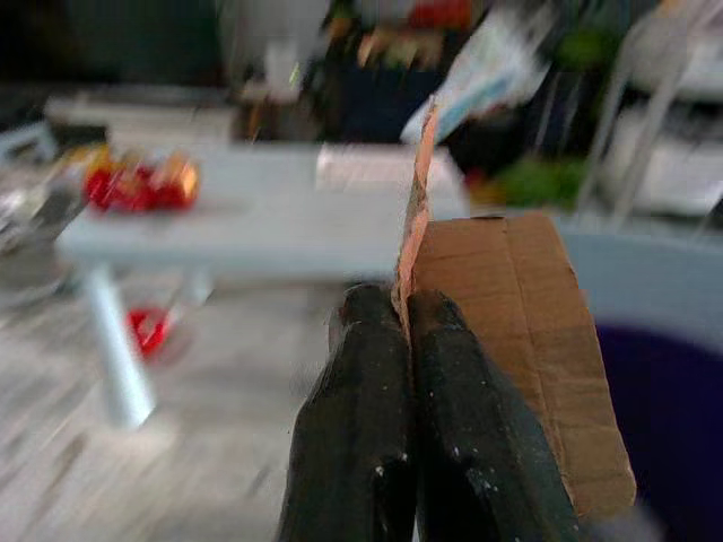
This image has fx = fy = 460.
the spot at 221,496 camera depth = 88.9 centimeters
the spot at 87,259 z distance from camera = 80.6 centimeters
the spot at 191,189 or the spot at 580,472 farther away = the spot at 191,189
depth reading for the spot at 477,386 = 6.4 centimeters
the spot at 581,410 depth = 11.7 centimeters
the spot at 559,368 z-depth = 12.5 centimeters
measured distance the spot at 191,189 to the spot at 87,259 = 21.7 centimeters
